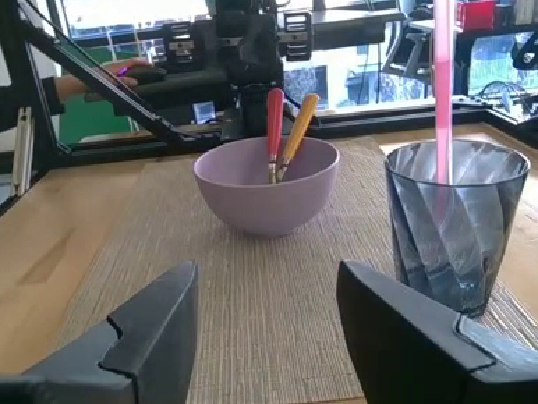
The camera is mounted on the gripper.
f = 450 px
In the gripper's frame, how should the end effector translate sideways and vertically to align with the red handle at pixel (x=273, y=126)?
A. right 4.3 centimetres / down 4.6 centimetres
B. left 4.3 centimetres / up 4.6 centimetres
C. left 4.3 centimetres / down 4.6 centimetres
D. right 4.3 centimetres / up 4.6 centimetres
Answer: A
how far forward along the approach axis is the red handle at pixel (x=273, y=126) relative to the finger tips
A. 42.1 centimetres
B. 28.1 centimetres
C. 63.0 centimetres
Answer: A
